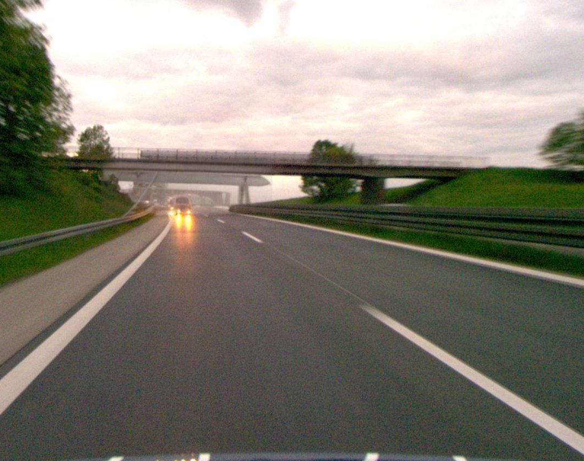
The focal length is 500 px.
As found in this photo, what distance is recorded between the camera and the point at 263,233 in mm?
24239

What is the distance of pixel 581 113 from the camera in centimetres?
6035

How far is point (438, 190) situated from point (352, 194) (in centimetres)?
2463

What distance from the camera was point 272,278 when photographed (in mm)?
10648

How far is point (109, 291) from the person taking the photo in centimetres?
912

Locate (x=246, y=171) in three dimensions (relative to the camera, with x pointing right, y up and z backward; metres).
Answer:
(-5.76, 6.88, -57.26)

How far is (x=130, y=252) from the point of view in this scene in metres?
16.2

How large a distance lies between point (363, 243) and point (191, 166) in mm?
41519

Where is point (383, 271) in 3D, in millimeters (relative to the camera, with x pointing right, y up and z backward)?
(1877, -892, -11560)

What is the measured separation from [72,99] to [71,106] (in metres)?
1.44

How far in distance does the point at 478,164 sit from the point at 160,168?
122ft

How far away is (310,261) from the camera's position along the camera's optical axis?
44.2 feet

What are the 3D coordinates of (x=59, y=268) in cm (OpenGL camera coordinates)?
(-614, -102, -1215)

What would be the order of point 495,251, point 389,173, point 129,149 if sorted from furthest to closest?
point 389,173 → point 129,149 → point 495,251

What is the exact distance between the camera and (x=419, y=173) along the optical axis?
6074 centimetres

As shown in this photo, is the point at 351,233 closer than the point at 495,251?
No

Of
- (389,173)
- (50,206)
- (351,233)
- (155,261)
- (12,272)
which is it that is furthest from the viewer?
(389,173)

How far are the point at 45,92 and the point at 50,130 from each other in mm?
3646

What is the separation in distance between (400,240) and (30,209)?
1756cm

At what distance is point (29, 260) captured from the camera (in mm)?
12172

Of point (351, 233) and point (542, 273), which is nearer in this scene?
point (542, 273)

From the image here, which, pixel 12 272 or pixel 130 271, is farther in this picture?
pixel 130 271

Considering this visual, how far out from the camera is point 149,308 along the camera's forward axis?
25.4ft
